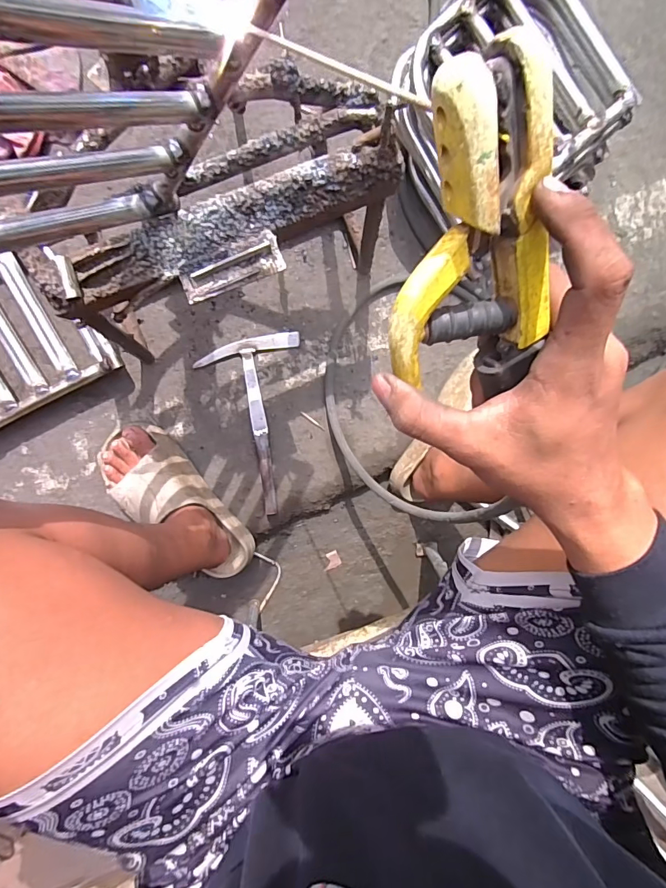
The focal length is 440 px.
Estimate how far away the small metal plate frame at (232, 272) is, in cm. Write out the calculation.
Edges: (181, 285), (279, 248)
Physical size ≈ 10.9 cm
Size in pixels = √((279 − 181)² + (285 − 248)²) = 105 px
Depth = focal length × physical size ÷ size in pixels = 440 × 10.9 ÷ 105 = 45.7 cm
